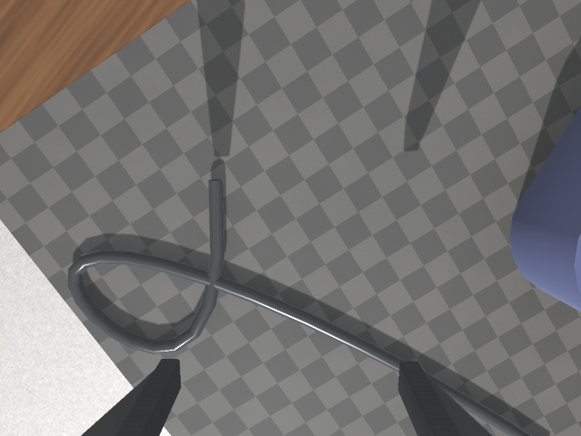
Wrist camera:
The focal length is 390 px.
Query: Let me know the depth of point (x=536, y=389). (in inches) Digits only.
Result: 7.2
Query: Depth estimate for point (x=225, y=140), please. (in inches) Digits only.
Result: 6.3
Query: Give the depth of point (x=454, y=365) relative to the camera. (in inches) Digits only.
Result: 7.1
